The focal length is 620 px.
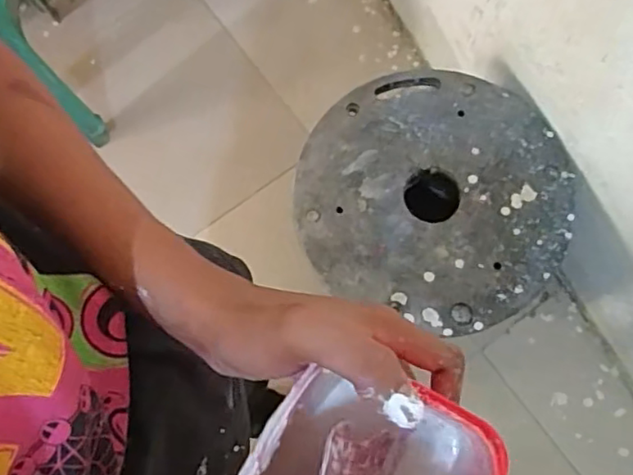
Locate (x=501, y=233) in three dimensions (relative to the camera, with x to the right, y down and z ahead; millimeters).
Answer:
(326, -7, 1087)

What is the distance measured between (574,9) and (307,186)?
518mm

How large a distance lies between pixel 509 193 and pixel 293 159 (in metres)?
0.576

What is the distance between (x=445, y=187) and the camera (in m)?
1.472

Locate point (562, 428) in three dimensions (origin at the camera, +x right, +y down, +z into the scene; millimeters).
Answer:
(525, 409, 1315)

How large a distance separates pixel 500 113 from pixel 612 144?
0.212 metres

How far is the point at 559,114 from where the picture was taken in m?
1.109

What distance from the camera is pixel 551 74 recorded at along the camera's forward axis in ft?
3.546

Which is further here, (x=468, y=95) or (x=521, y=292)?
(x=468, y=95)

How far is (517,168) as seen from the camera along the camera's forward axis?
1116 mm

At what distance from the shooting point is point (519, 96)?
1.188m

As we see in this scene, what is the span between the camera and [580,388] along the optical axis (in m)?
1.329

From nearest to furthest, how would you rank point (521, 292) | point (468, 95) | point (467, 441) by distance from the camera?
point (467, 441) → point (521, 292) → point (468, 95)

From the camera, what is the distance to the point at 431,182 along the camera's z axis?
1.477 metres

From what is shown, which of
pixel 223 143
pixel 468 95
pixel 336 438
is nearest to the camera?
pixel 336 438

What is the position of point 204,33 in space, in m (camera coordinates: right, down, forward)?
(-0.295, -0.536, 1.636)

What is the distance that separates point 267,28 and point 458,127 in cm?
71.9

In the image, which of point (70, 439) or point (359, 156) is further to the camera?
point (359, 156)

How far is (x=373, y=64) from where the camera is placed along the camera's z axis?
1590 millimetres

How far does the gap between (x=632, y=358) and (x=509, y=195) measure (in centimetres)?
55.4

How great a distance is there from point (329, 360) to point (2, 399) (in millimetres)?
130

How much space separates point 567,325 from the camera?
4.497ft

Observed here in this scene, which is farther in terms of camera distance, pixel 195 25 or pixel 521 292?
pixel 195 25
